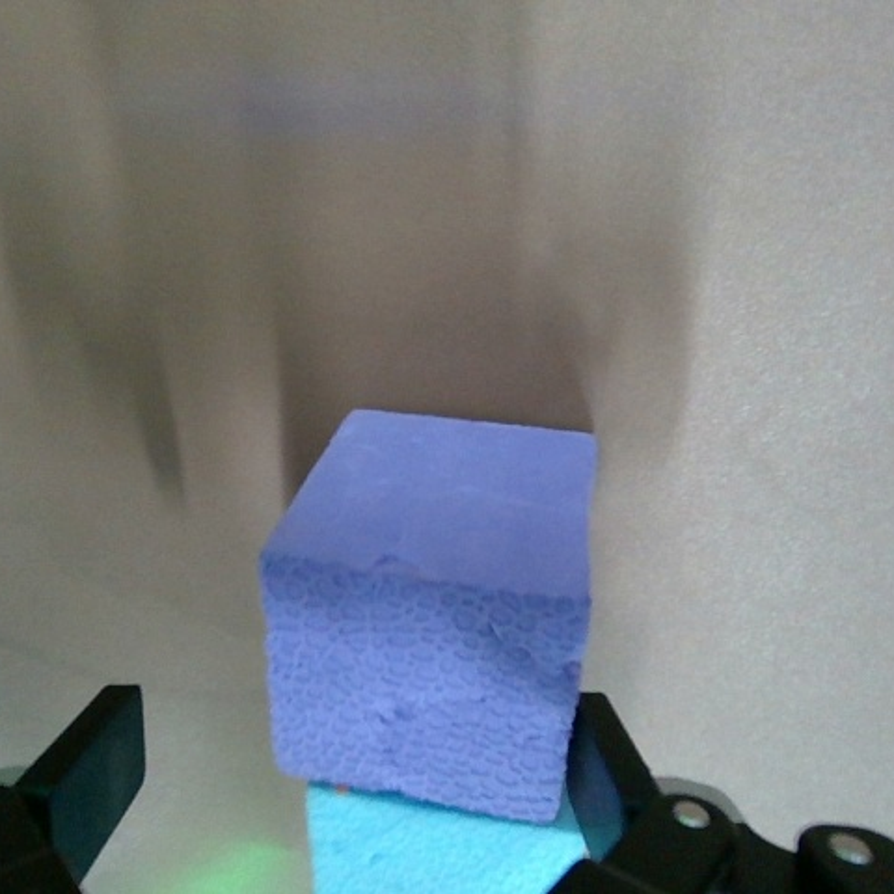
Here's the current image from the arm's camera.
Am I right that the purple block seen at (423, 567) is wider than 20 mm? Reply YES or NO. YES
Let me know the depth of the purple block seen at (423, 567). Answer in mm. 127 mm
